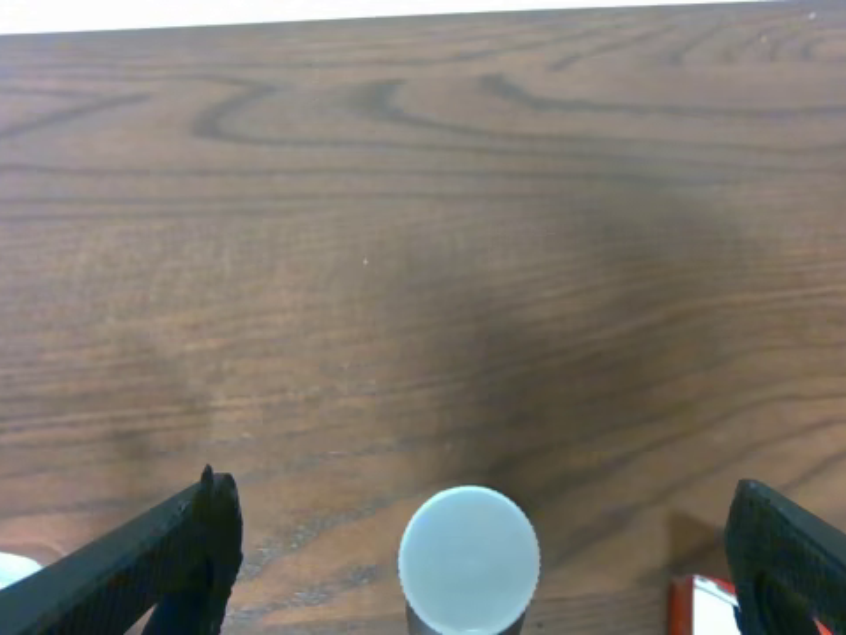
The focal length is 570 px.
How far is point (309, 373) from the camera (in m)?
0.26
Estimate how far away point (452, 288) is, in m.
0.28
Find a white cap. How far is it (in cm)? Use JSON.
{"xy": [471, 545], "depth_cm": 11.8}
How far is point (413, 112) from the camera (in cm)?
33.2
